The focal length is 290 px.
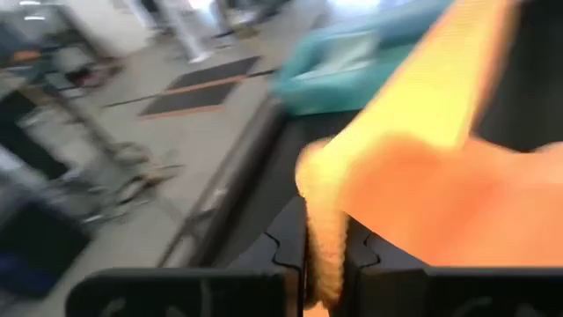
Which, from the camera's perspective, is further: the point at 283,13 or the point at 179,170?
the point at 283,13

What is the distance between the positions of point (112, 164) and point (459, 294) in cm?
325.1

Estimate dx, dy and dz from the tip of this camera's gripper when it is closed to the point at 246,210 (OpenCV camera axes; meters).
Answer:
(-0.058, 0.045, 0.263)

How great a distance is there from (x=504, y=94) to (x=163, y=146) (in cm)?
272.1

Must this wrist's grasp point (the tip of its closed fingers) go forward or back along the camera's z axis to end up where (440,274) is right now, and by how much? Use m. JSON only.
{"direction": "back", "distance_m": 0.075}

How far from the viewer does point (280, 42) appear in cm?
330.9

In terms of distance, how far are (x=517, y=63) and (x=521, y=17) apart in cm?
12.5

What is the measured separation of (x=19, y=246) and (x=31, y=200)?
0.284 meters

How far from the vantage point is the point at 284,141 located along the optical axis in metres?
0.446

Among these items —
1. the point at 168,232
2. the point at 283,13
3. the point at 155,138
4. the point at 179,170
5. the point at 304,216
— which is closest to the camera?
the point at 304,216

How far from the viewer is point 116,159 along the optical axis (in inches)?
109.68

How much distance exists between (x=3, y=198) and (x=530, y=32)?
250.2 cm

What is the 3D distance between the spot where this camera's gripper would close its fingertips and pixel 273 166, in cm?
30.4

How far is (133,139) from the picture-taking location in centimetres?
307.4

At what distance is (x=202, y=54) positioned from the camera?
402.2 centimetres

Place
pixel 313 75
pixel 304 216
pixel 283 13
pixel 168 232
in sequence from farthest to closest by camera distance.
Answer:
pixel 283 13, pixel 168 232, pixel 313 75, pixel 304 216

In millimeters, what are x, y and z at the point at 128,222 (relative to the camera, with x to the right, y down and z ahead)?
(-1121, 446, 2046)

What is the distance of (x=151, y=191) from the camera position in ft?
7.224

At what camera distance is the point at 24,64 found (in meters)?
2.082

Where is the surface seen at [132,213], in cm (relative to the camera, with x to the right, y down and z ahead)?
(-113.0, 39.4, 211.2)

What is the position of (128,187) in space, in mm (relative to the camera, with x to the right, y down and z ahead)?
(-1310, 231, 2393)

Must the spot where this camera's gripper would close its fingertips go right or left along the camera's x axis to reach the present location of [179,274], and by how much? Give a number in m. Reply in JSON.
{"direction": "left", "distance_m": 0.023}

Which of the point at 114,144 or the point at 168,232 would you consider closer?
the point at 168,232

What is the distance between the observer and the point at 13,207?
5.617ft

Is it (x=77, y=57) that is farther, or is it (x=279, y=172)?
(x=77, y=57)

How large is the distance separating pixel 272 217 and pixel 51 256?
7.255ft

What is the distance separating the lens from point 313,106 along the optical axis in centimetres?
45.0
